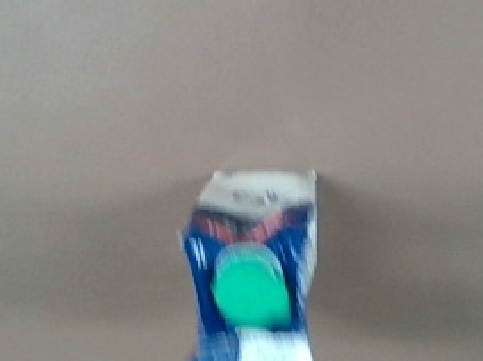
Operator: Give your best guess for how wide the green cap is.
A) 0.6 centimetres
B) 3.3 centimetres
C) 1.1 centimetres
D) 1.9 centimetres
Robot: B) 3.3 centimetres
